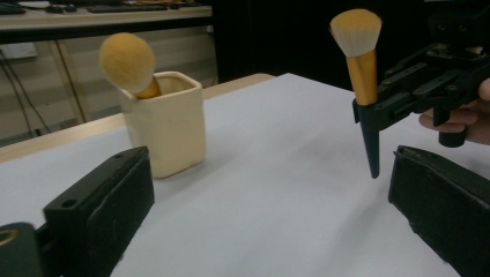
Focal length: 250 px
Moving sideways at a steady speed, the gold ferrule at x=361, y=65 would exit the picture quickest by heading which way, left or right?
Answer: Right
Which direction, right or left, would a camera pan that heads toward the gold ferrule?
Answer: Right
